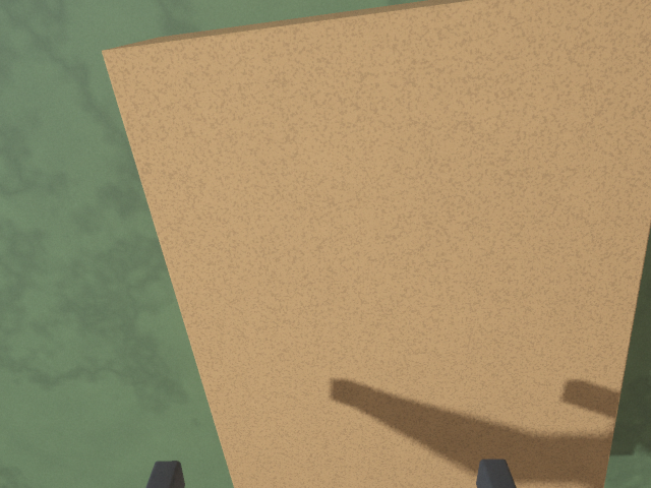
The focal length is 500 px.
Input: Distance of the box at (404, 233) relative to the surface at (357, 365)? I need it in m. Digits only.
Output: 0.053
Input: Distance of the surface at (570, 361) relative to the surface at (502, 131)? I need it in m. Digits only.
Output: 0.087
Input: Distance of the surface at (362, 164) relative to the surface at (331, 39)? I need it in m. Digits only.
Output: 0.034
Input: Distance of the surface at (549, 150) relative to the surface at (136, 472)? I need it in m. Digits only.
Output: 0.263
Input: How far is the surface at (362, 164) from where the picture was taken? I need it in m. Digits only.
Output: 0.143
